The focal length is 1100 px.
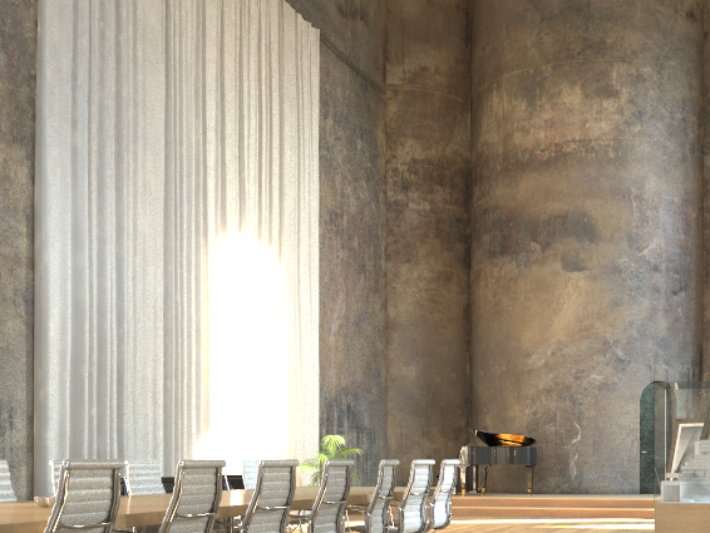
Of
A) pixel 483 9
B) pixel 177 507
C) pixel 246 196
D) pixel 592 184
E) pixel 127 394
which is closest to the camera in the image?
pixel 177 507

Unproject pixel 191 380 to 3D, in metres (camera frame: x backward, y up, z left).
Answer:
(-15.57, -1.59, 2.29)

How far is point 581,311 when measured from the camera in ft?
72.3

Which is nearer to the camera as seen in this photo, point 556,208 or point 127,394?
point 127,394

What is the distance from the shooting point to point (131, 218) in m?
14.6

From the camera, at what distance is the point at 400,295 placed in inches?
941

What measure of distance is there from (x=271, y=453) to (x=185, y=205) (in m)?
4.40

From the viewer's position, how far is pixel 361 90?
23230 millimetres

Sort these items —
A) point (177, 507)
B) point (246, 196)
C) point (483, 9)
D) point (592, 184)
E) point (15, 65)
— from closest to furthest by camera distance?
point (177, 507)
point (15, 65)
point (246, 196)
point (592, 184)
point (483, 9)

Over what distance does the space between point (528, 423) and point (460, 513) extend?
322 centimetres

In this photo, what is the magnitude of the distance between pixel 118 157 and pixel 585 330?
429 inches

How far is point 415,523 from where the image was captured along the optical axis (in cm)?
875

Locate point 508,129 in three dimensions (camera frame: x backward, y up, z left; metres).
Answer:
(-23.55, 2.77, -3.19)

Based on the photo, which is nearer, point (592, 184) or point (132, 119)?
point (132, 119)

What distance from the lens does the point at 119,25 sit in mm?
14772

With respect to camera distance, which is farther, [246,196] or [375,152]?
[375,152]

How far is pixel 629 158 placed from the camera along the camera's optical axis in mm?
22482

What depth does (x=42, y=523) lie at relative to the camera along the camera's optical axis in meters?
4.59

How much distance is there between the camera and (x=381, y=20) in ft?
80.8

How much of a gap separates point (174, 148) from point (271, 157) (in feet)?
10.0

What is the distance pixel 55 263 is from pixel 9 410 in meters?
1.81

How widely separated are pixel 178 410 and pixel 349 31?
1025 cm

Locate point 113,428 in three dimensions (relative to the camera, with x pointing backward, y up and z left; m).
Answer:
(-13.75, -2.00, 3.00)
